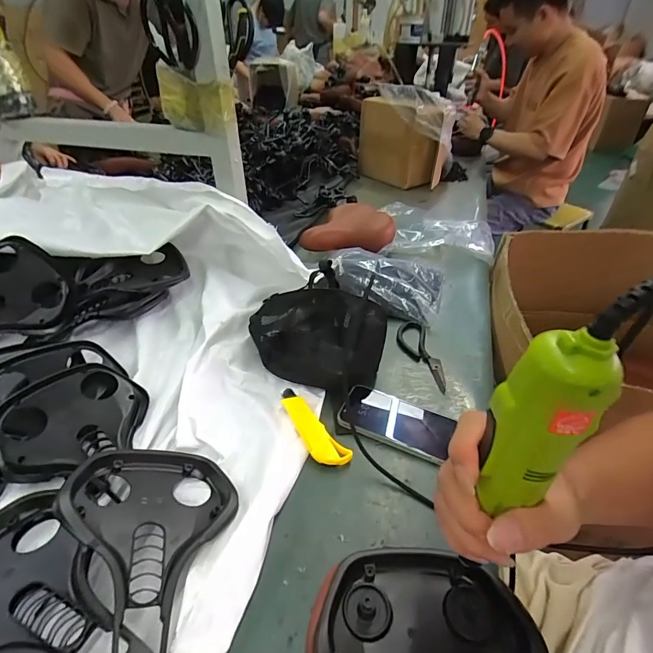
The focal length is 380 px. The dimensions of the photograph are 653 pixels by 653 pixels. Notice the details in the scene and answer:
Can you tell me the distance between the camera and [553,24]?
52.83 inches

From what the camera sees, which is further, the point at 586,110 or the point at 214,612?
the point at 586,110

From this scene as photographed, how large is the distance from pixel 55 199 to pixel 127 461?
0.635 m

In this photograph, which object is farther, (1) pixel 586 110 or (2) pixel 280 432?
(1) pixel 586 110

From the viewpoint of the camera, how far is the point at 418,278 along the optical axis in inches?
31.44

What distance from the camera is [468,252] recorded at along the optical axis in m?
0.924

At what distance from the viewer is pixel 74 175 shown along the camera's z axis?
2.628 ft

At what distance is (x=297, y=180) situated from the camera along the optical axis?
1205 mm

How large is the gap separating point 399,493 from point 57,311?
596 millimetres

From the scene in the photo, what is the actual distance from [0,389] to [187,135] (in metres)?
0.494

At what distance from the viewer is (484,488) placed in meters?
0.249

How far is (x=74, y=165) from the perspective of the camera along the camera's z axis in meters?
1.317

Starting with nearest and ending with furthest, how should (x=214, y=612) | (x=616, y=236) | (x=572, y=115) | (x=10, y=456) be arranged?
(x=214, y=612) < (x=10, y=456) < (x=616, y=236) < (x=572, y=115)

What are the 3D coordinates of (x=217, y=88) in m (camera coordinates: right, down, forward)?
(-0.177, -0.387, 0.625)

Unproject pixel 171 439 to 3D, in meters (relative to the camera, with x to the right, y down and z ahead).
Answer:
(-0.207, 0.151, 0.516)

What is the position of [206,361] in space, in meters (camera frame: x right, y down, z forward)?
(-0.185, 0.054, 0.595)

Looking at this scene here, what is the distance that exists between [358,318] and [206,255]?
1.255 ft

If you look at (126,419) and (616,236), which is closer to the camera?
(126,419)

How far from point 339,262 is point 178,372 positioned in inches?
14.77

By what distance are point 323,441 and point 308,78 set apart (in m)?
2.608

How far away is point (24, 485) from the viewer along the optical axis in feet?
1.466

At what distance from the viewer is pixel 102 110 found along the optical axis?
56.67 inches

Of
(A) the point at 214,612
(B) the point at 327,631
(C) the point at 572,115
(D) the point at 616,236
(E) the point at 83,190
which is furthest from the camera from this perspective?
(C) the point at 572,115
